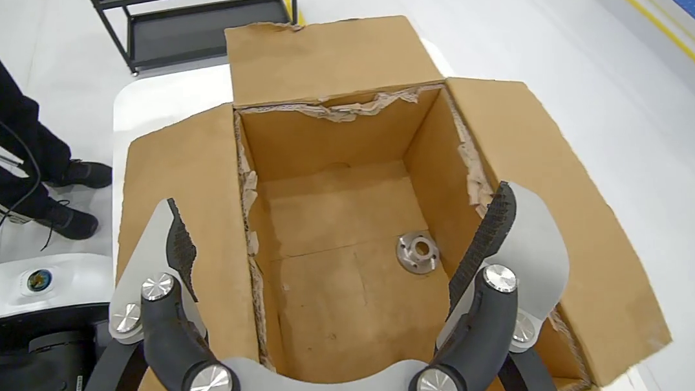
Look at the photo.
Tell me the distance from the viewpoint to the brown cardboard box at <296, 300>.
Depth: 383 mm.

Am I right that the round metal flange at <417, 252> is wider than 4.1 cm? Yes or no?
Yes.

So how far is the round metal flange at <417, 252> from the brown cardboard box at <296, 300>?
That's roughly 166 mm.

